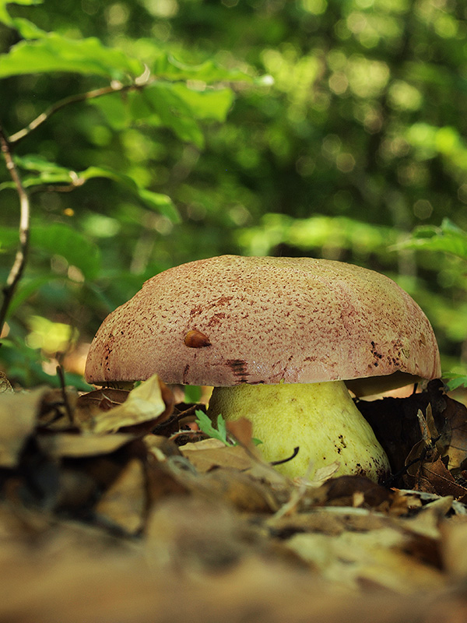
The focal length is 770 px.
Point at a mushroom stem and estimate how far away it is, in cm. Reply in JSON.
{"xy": [306, 426], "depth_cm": 30.5}
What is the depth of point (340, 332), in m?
0.281
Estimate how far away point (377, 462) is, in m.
0.311
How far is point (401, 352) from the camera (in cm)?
29.1
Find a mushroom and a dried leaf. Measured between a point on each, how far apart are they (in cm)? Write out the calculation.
Mushroom: pixel (275, 349), depth: about 27.5 cm
Dried leaf: pixel (366, 559), depth: about 20.4 cm
Offset in the image plane: about 5.6 cm
Depth offset = 27.5 - 20.4 = 7.1 cm
Straight-line distance = sqrt(offset in the image plane^2 + depth offset^2) = sqrt(5.6^2 + 7.1^2) = 9.0 cm
